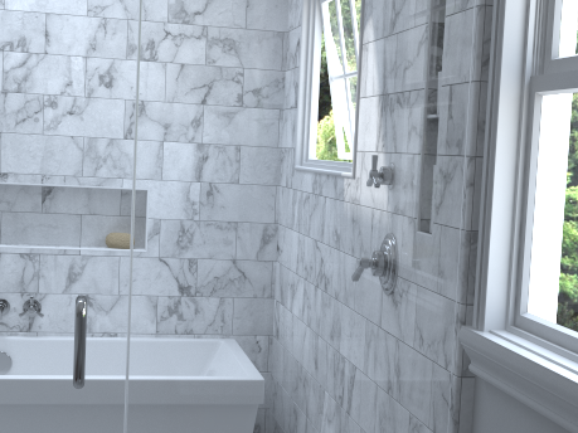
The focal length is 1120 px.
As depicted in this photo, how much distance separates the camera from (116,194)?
21.7 ft

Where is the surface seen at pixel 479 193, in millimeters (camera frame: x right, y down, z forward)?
(414, -51, 2415)

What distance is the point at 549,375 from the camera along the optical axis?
76.0 inches

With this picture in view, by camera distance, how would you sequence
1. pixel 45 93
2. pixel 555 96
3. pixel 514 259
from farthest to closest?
pixel 45 93 → pixel 555 96 → pixel 514 259

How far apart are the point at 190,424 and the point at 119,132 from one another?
6.46 ft

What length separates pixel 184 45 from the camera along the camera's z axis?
23.0 ft

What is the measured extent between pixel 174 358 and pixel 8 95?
1.80 m

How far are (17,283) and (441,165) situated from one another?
2403 millimetres

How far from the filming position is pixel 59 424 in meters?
5.28

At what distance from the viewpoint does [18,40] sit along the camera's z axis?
6712 mm

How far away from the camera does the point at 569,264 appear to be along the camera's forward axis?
1269 cm

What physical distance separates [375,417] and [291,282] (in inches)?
55.1

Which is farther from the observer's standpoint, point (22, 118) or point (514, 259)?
point (22, 118)

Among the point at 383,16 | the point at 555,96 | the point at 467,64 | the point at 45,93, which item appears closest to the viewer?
the point at 555,96

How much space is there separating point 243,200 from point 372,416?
6.55ft

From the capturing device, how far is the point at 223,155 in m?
6.84

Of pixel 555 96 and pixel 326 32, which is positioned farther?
pixel 326 32

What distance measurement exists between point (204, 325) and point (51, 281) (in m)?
0.89

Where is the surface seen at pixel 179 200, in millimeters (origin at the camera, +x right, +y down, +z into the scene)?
(-641, -91, 6628)

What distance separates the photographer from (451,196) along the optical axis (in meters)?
5.38

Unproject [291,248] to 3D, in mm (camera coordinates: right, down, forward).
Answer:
(17, 188, 6509)

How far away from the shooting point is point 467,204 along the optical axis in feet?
7.94

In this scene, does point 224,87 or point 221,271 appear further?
point 224,87
